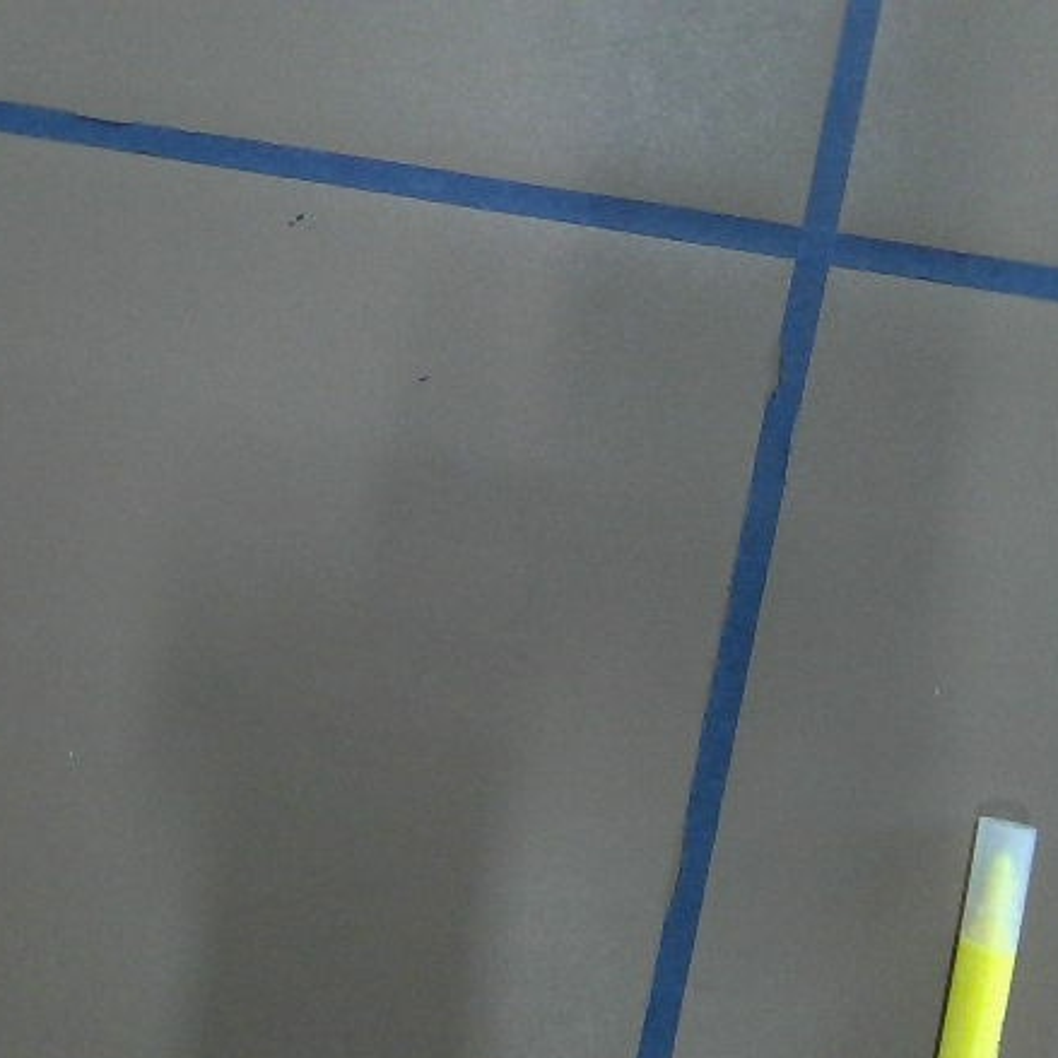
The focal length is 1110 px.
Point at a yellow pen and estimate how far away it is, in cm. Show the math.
Pixel: (1003, 844)
Opposite edges: (951, 985), (1008, 995)
Apparent size = sqrt((1008 - 951)**2 + (995 - 985)**2) = 58 px
Physical size ~ 1.6 cm
Depth = focal length * physical size / apparent size = 1110 * 1.6 / 58 = 30.6 cm
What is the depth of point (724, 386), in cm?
33.7
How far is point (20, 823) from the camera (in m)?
0.355
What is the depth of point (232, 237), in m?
0.352
